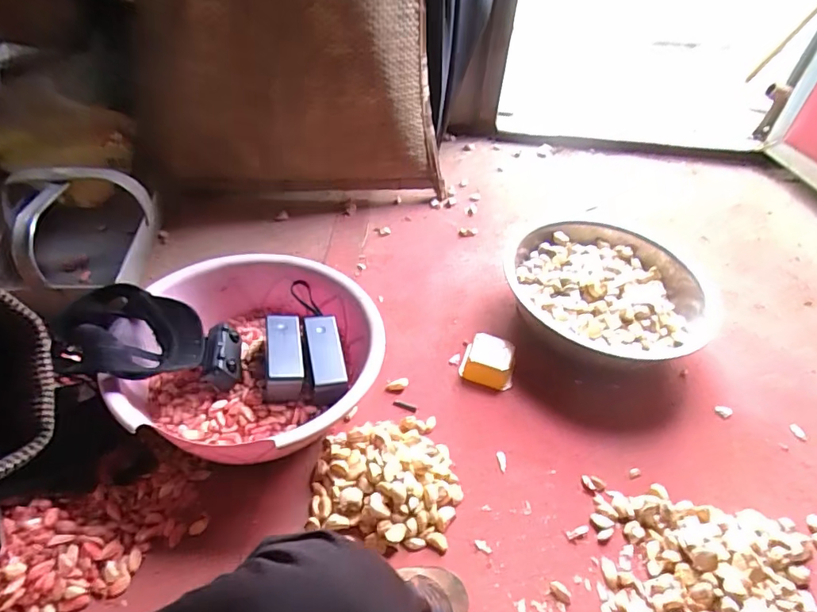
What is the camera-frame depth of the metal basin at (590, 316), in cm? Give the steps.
Edges: (506, 280), (721, 305)
Real size across the view ≈ 42.7 cm
Apparent size = √((721 - 506)² + (305 - 280)²) = 216 px
Focal length ≈ 510 px
Depth = focal length × real size / apparent size = 510 × 42.7 / 216 = 100.8 cm
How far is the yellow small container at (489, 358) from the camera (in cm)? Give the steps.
Edges: (463, 354), (512, 371)
Real size across the view ≈ 8.9 cm
Apparent size = √((512 - 463)² + (371 - 354)²) = 52 px
Depth = focal length × real size / apparent size = 510 × 8.9 / 52 = 87.3 cm
